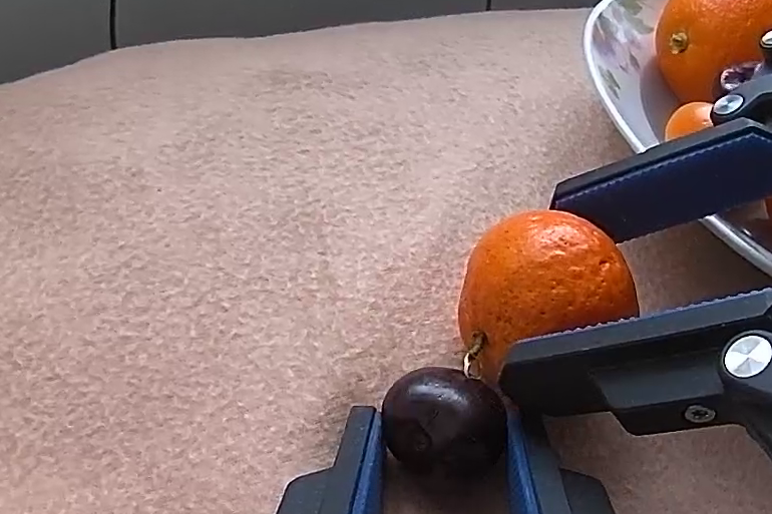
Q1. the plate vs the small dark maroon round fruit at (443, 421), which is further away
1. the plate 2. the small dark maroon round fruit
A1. 1

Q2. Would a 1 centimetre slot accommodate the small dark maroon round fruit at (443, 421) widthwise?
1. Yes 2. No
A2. 2

